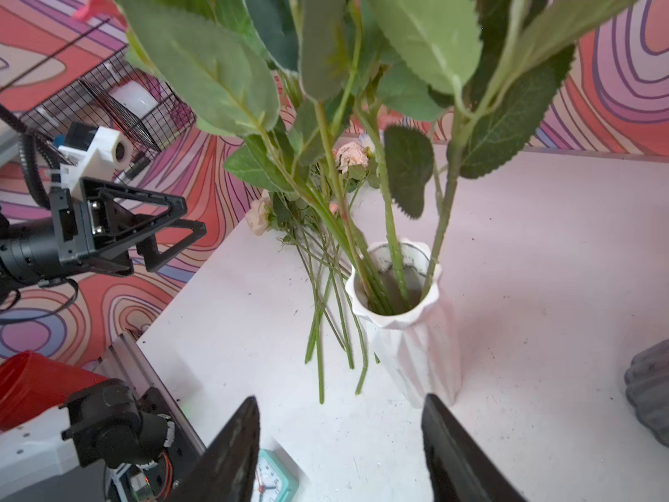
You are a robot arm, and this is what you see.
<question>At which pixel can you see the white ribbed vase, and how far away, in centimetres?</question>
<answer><415, 343>, 21 cm</answer>
